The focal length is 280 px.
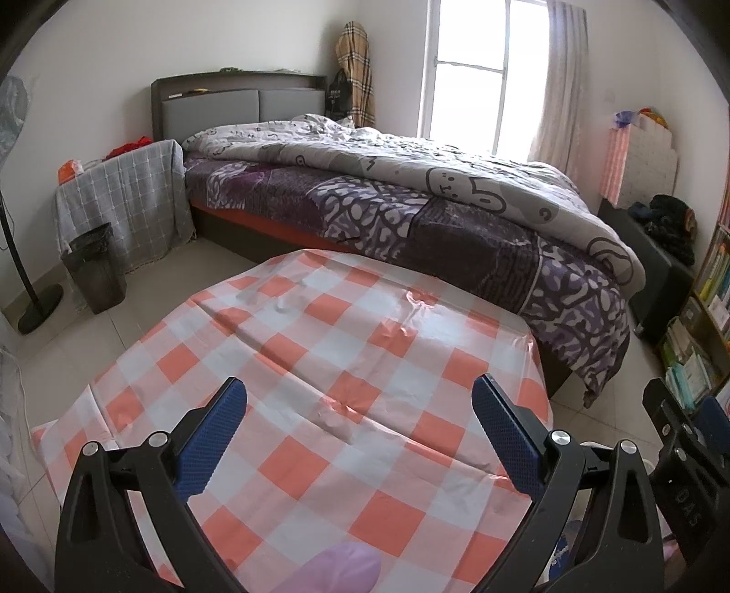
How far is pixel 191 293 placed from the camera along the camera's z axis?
0.862 m

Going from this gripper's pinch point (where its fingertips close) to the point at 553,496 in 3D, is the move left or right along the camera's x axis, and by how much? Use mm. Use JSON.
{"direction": "right", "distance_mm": 46}

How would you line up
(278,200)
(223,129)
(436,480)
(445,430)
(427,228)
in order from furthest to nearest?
(223,129)
(278,200)
(427,228)
(445,430)
(436,480)

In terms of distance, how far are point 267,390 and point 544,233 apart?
0.610 metres

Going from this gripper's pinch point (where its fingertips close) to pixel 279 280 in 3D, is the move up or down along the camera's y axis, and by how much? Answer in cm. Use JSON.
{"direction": "up", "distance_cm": 7.4}

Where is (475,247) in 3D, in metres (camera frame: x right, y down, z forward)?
(0.215, -0.103, 0.486)

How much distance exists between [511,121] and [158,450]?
2.649 meters

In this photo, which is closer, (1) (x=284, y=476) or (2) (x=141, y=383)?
(1) (x=284, y=476)

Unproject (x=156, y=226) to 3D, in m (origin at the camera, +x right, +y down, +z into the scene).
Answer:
(-0.898, -0.340, 0.977)

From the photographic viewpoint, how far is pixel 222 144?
109.3 centimetres

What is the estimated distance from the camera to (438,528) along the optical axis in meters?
0.195

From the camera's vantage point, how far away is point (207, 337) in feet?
1.201

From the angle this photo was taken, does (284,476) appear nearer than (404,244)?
Yes

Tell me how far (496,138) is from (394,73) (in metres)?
1.107

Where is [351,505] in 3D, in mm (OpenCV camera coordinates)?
(-8, 191, 215)

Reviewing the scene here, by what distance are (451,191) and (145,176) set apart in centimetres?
118.3

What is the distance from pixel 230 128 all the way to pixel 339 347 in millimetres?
1541

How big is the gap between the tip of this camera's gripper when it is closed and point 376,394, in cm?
20.2

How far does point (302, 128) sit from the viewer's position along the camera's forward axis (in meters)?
1.548

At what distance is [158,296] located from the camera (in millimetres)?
837

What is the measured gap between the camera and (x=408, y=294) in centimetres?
45.7

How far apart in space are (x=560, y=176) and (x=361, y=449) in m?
1.603

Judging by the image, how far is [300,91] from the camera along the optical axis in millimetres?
1679

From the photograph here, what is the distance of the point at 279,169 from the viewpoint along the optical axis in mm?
819

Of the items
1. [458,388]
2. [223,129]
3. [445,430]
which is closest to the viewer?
[445,430]

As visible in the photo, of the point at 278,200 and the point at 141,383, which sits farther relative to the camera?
the point at 278,200

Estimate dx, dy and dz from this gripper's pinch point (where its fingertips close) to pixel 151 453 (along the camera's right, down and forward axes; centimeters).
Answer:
(-5.8, 0.8, -7.6)
